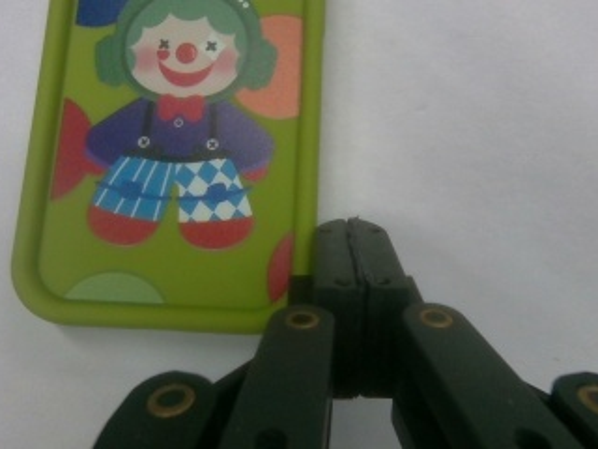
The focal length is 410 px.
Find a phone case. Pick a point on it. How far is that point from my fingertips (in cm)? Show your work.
Where the fingertips would meet: pixel (341, 248), depth: about 11.2 cm
Phone case: pixel (169, 208), depth: about 11.0 cm
Ahead = object depth - fingertip depth = 11.0 - 11.2 = -0.2 cm
Right of the fingertips: about -4.7 cm
Down from the fingertips: about -1.1 cm
Total distance = sqrt(ahead^2 + right^2 + down^2) = sqrt((-0.2)^2 + (-4.7)^2 + (-1.1)^2) = 4.8 cm
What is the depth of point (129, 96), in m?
0.116
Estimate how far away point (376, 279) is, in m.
0.076
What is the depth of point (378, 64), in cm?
12.4
